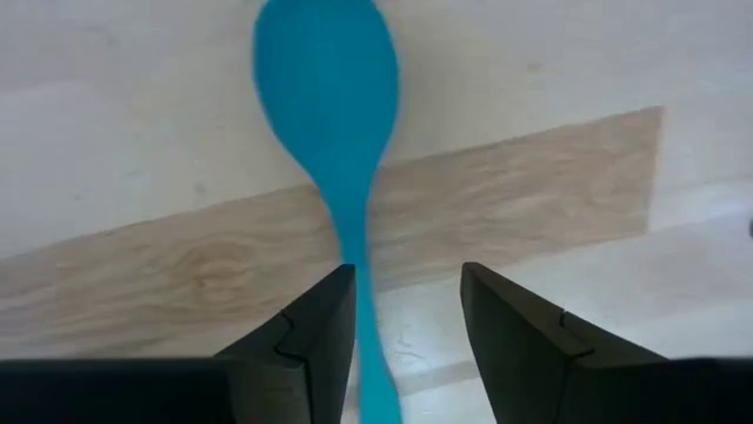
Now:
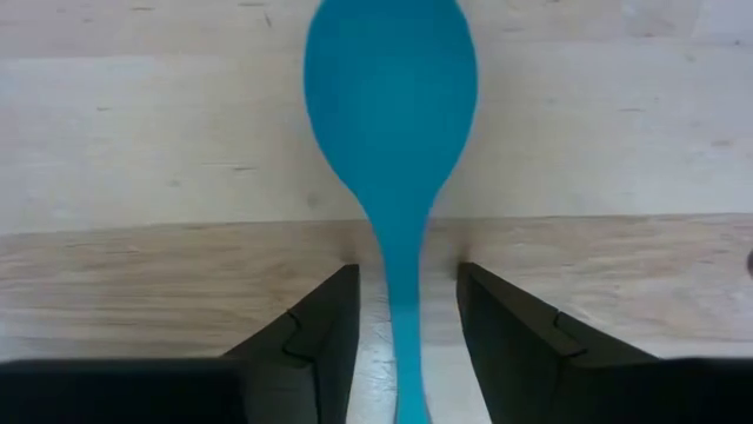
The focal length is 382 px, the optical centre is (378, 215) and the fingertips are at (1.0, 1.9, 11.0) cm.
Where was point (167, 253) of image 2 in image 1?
[90, 263]
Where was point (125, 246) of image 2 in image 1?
[50, 264]
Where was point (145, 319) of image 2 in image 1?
[89, 328]
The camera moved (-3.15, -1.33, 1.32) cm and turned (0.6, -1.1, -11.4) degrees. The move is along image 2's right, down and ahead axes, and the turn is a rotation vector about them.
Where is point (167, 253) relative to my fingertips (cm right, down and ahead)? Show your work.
Match in image 1: (90, 263)
Lens distortion: small
Corrected for the turn = (90, 263) rotated by (-0.6, 1.1, 11.4) degrees = (97, 210)
Shift in x = 97 - 167 = -70 px
Pixels from centre = 97 - 378 = -281 px
Depth = (focal length * move right - pixels from centre * move ahead) / shift = (382 * (-3.15) - (-281) * 1.32) / (-70) = (-1203.3 - (-370.92)) / (-70) = -832.38 / (-70) = 11.9 cm
Right of the camera = (x - centre x) * depth / focal length = (167 - 378) * 11.9 / 382 = -6.6 cm
Down from the camera = (y - centre y) * depth / focal length = (253 - 215) * 11.9 / 382 = 1.2 cm
From the fingertips = (right, down, depth) - fingertips = (-6.6, 1.2, 11.9) - (1.0, 1.9, 11.0) = (-7.6, -0.7, 0.9) cm
Between the fingers? no
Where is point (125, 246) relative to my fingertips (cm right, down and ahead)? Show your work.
Match in image 1: (50, 264)
Lens distortion: small
Corrected for the turn = (50, 264) rotated by (-0.6, 1.1, 11.4) degrees = (59, 203)
Shift in x = 59 - 125 = -66 px
Pixels from centre = 59 - 378 = -319 px
Depth = (focal length * move right - pixels from centre * move ahead) / shift = (382 * (-3.15) - (-319) * 1.32) / (-66) = (-1203.3 - (-421.08)) / (-66) = -782.22 / (-66) = 11.9 cm
Right of the camera = (x - centre x) * depth / focal length = (125 - 378) * 11.9 / 382 = -7.9 cm
Down from the camera = (y - centre y) * depth / focal length = (246 - 215) * 11.9 / 382 = 1.0 cm
From the fingertips = (right, down, depth) - fingertips = (-7.9, 1.0, 11.9) - (1.0, 1.9, 11.0) = (-8.9, -0.9, 0.9) cm
Between the fingers? no
